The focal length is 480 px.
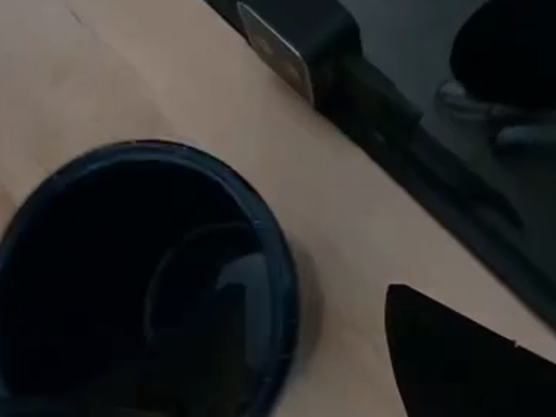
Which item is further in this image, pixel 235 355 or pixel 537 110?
pixel 537 110

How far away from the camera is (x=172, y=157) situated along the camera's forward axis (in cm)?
14.6

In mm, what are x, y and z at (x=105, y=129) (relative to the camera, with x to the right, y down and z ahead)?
(-92, -42, 259)

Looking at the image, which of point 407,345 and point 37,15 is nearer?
point 407,345

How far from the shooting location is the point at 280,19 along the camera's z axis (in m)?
0.189

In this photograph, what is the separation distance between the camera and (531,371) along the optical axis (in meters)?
0.064

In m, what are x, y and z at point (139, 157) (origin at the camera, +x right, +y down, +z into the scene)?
(-0.043, -0.016, 0.150)

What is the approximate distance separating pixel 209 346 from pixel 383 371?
0.478 feet

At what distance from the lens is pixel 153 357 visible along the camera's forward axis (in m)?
0.069

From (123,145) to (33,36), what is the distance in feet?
0.605

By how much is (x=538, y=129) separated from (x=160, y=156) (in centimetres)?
15.8

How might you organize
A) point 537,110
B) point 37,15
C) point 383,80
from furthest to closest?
point 37,15 → point 537,110 → point 383,80

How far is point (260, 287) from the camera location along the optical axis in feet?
0.713

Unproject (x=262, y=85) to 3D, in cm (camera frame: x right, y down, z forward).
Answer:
(-0.8, -6.1, 24.1)

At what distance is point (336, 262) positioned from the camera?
21.4 centimetres

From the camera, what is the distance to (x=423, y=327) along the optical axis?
0.082m

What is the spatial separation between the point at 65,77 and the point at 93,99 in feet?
0.082

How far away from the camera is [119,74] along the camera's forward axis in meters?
0.264

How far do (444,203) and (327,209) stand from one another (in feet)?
0.168

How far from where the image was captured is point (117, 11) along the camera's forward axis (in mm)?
273

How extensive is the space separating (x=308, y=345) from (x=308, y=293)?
0.074ft

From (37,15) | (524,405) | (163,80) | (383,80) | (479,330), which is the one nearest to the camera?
(524,405)

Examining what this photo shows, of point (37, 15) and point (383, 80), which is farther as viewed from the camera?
point (37, 15)
